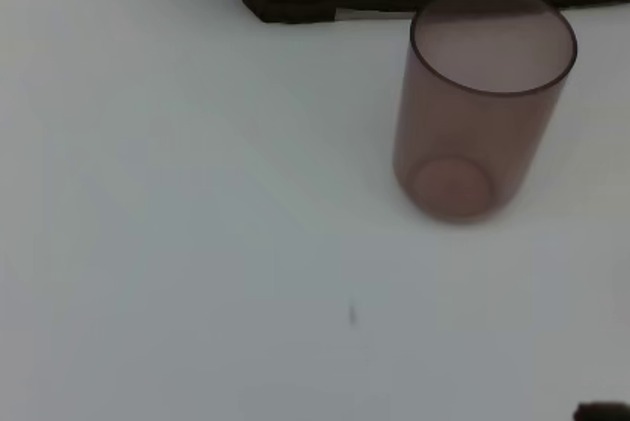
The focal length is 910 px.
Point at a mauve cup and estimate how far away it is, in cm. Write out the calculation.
Pixel: (493, 50)
Edges: (405, 72), (543, 132)
Apparent size = √((543 - 405)² + (132 - 72)²) = 150 px
True size ≈ 6.5 cm
Distance = focal length · true size / apparent size = 910 · 6.5 / 150 = 39.4 cm
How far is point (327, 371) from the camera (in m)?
0.400
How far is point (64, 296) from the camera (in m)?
0.429
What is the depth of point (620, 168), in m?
0.471
